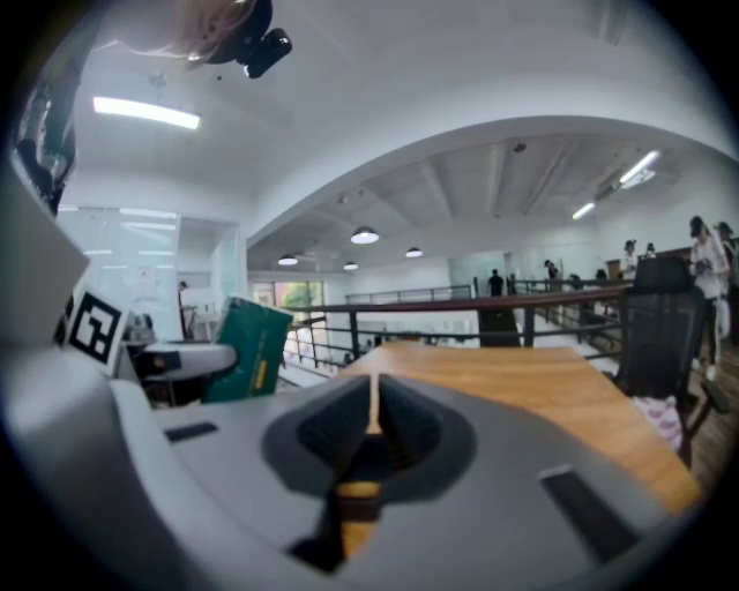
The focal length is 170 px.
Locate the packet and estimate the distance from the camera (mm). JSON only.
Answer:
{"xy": [247, 348], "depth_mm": 161}

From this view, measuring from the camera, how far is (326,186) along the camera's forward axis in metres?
1.481

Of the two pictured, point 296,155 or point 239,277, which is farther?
point 239,277

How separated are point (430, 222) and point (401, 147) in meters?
5.557

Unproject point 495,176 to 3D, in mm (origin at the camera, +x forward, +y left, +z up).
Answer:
(3037, -2791, 2620)

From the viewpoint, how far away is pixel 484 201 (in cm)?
458.6

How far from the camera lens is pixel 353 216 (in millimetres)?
5202

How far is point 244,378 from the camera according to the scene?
154 mm

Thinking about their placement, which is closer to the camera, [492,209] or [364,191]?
[364,191]

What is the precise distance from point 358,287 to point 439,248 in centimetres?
383.3

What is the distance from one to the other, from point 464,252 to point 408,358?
6195 mm

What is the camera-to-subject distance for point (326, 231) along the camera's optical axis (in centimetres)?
611.9

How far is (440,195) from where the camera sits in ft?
13.966

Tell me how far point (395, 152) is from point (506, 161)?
351.3cm

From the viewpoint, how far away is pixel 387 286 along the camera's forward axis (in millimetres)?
7121

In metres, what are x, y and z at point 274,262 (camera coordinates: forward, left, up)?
(5.532, 3.448, 0.986)

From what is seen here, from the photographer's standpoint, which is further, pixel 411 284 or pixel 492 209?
pixel 411 284

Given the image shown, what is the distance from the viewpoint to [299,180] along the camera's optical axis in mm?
1707
